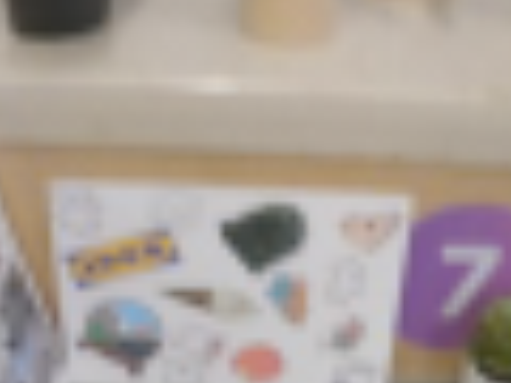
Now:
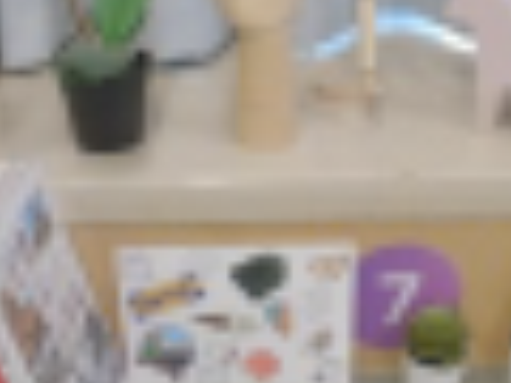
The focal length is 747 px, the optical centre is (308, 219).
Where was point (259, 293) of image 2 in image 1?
[262, 262]
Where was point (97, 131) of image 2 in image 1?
[37, 5]
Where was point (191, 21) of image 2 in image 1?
out of view
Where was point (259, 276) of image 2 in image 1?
[264, 237]
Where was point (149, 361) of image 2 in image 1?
[95, 348]
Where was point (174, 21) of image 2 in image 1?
out of view
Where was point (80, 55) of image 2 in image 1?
out of view
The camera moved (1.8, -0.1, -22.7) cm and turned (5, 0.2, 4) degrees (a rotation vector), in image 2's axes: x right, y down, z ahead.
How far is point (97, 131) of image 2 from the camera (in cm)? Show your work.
Same point in image 1: (37, 5)
Lens distortion: too large to triangulate
Depth by eye ≈ 65.0 cm
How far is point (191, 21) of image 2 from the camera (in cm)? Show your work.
Same point in image 1: out of view, so can't triangulate
Depth by eye ≈ 86.3 cm
